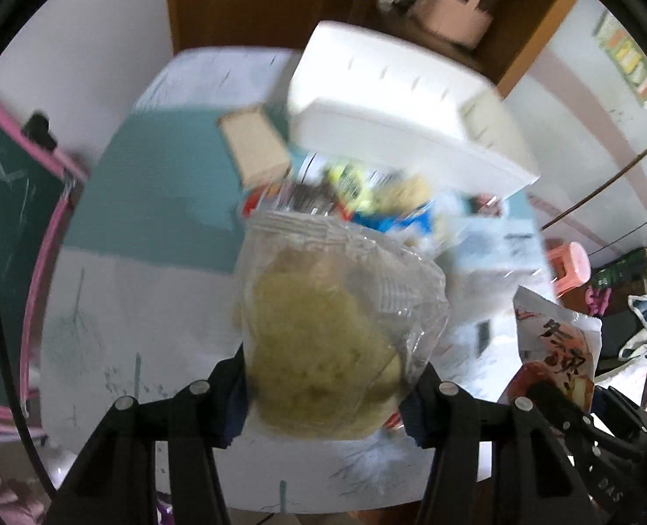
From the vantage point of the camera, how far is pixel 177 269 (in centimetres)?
22.5

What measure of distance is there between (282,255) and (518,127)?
16.79 inches

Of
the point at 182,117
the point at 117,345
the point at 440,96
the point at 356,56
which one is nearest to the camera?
the point at 117,345

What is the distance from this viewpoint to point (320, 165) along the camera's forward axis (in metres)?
0.29

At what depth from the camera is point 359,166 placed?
28.4 centimetres

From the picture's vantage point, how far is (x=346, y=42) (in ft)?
1.04

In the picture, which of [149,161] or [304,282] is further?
[149,161]

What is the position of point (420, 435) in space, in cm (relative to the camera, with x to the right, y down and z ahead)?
(3.0, 5.3, 6.7)

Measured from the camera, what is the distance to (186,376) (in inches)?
7.68

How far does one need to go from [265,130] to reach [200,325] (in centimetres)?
22.5

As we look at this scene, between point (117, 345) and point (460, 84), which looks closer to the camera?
point (117, 345)

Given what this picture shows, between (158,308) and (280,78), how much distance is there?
0.37 meters

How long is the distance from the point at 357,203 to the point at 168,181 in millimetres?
210

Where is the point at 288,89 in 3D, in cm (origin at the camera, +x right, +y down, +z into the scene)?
(-5.2, -26.0, 33.8)

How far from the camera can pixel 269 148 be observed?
0.27 meters

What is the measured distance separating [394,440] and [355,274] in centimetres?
21.6

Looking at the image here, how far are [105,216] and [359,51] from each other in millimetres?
431

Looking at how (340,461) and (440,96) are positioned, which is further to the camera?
(440,96)

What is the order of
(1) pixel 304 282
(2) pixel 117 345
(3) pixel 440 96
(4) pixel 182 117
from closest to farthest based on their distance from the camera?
(1) pixel 304 282 → (2) pixel 117 345 → (4) pixel 182 117 → (3) pixel 440 96

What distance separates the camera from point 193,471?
0.135 feet

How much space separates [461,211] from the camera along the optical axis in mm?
310

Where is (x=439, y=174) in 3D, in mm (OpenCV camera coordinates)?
(131, -100, 272)

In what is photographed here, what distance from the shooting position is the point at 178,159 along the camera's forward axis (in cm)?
26.6
